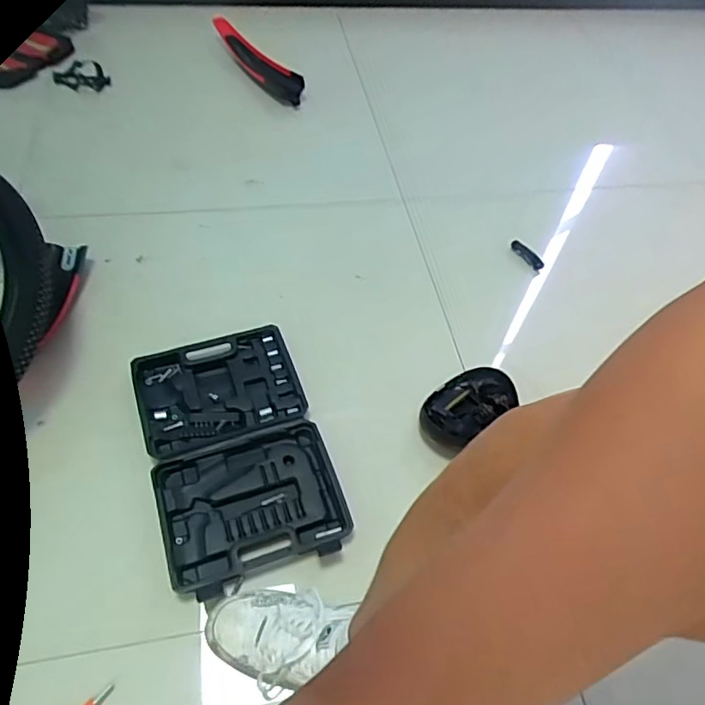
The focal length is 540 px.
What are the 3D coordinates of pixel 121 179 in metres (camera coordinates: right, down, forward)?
(-0.681, -0.509, 1.595)

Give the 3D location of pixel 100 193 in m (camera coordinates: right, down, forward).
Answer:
(-0.744, -0.470, 1.599)

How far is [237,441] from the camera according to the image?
80.1 cm

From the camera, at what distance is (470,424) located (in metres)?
0.80

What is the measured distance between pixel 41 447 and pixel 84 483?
0.08m

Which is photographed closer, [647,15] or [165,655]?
[165,655]

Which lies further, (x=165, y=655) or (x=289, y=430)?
(x=289, y=430)

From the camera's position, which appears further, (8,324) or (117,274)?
(117,274)

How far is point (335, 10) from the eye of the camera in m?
1.59

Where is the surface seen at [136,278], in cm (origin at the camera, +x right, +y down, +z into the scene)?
(-41.7, -14.3, 104.7)

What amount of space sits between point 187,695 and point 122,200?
141.4 cm

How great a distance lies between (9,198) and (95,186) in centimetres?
85.1

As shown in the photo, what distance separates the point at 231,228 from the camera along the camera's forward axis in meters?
1.13

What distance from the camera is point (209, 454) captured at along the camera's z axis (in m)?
0.79

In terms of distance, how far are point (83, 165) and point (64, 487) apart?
1092mm

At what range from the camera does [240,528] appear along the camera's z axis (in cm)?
74.1

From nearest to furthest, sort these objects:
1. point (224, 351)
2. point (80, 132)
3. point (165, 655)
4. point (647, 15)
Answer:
point (165, 655) → point (224, 351) → point (80, 132) → point (647, 15)

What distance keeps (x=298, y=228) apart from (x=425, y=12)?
1.03 m

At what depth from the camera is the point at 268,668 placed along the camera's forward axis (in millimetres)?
600

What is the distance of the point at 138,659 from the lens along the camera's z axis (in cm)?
65.1

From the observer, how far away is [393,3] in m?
1.67

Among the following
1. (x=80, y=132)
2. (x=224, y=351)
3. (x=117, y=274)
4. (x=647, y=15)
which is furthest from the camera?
(x=647, y=15)

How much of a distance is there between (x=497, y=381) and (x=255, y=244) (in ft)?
1.96
